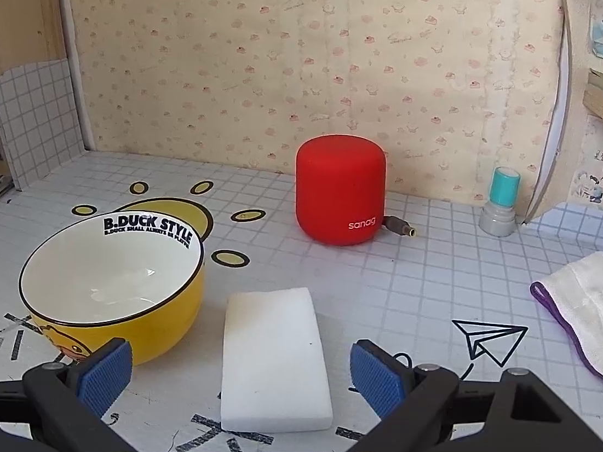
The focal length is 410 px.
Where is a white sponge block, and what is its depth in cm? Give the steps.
Pixel: (274, 378)
Edges: (223, 366), (323, 357)
Size in pixels = sqrt((323 - 223)^2 + (366 - 357)^2) = 100 px
Physical size: about 5.8 cm
Distance from the camera = focal length * physical size / size in pixels = 410 * 5.8 / 100 = 23.8 cm
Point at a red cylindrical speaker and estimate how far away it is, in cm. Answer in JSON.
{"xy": [341, 171], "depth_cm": 30.9}
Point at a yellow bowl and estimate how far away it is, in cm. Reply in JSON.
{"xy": [119, 274], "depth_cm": 28.2}
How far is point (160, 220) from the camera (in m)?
0.279
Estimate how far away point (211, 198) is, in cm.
43.5
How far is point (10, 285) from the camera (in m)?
0.324
